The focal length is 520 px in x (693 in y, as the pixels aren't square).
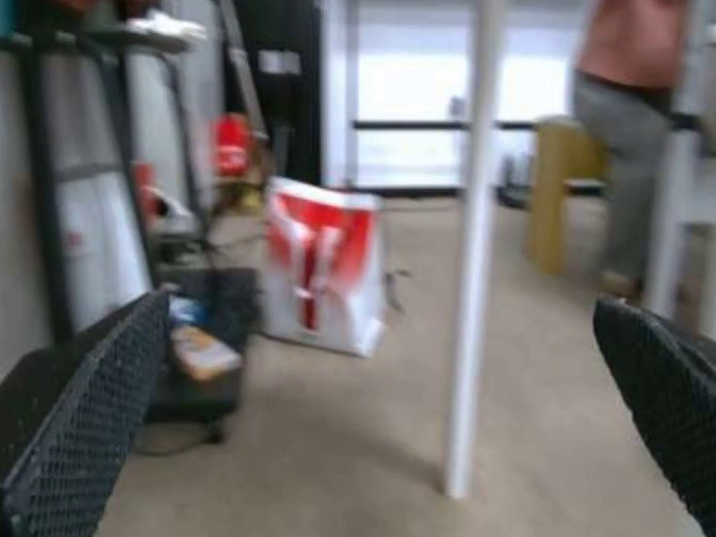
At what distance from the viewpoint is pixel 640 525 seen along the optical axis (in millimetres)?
848

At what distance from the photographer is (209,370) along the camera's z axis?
1030mm

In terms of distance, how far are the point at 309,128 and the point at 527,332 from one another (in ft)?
5.529

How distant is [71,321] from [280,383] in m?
0.452

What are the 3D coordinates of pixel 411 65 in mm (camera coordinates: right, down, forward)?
(298, -845, 2921)

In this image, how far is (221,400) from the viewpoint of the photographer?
97.8 cm

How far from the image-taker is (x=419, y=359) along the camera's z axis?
1.325m

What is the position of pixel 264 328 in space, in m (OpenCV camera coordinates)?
(-0.253, 0.123, 1.397)

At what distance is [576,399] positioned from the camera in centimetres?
118.5

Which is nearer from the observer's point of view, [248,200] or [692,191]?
[692,191]

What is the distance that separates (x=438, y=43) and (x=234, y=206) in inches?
51.66

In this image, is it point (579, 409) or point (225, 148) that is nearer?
point (579, 409)

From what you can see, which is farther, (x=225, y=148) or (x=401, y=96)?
(x=401, y=96)

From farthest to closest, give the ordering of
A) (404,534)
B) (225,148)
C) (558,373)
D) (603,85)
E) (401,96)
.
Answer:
(401,96)
(225,148)
(603,85)
(558,373)
(404,534)

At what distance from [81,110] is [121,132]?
350 mm

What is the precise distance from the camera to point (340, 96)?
112.24 inches

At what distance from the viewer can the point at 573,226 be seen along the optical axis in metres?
2.520

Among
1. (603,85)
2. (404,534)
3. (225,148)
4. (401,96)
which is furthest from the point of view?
(401,96)

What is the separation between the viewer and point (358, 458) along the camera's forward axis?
3.212ft

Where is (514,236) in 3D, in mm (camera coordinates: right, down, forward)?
(691, -107, 2339)

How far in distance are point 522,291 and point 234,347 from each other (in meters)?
1.028

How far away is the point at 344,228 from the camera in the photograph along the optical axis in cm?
126.7

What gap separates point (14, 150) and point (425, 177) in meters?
2.322
